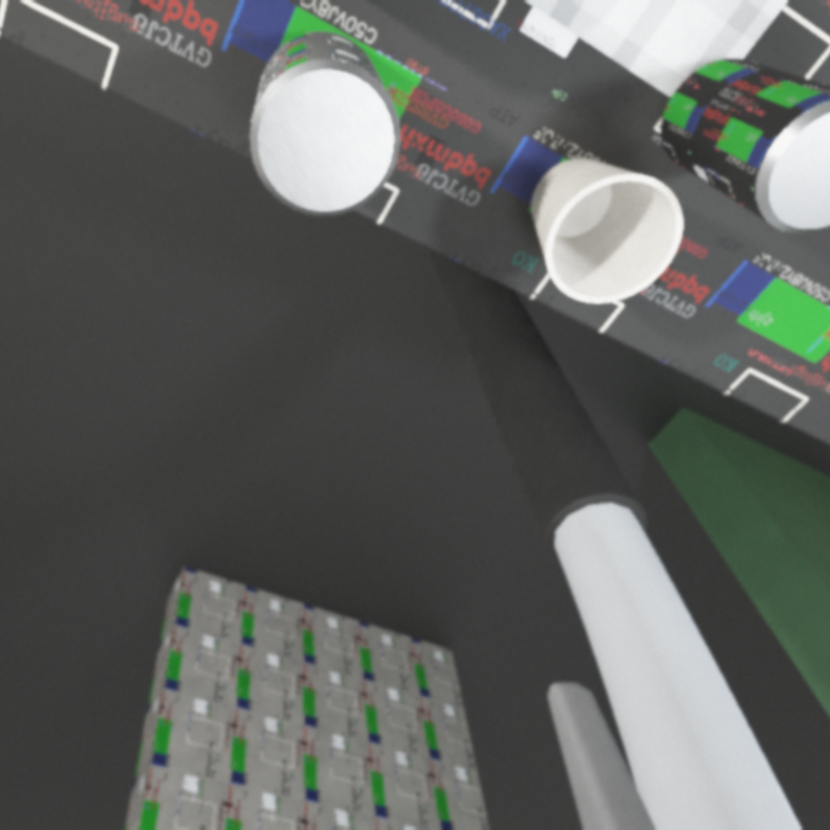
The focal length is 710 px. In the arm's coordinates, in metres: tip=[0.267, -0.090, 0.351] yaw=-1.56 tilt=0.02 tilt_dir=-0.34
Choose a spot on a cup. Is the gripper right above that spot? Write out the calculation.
Cup: pixel (604, 229)
Spot straight below the gripper: (283, 172)
Gap right in the picture ≈ 0.210 m
Gap up in the picture ≈ -0.069 m
Picture right, in the arm's axes = (cos(yaw), sin(yaw)) = (cos(-1.56), sin(-1.56)) = (0.011, -1.000)
Picture up, in the arm's axes = (-sin(yaw), cos(yaw)) = (1.000, 0.011)
Move = gap right × picture right + gap up × picture up = 0.210 × (0.011, -1.000) + (-0.069) × (1.000, 0.011) = (-0.067, -0.211) m
Target = tip + move = (0.267, -0.090) + (-0.067, -0.211) = (0.200, -0.301) m
Length of the move = √((-0.067)² + (-0.211)²) = 0.221 m
Lined up (within 0.02 m)? 0.221 ≥ 0.02, so no
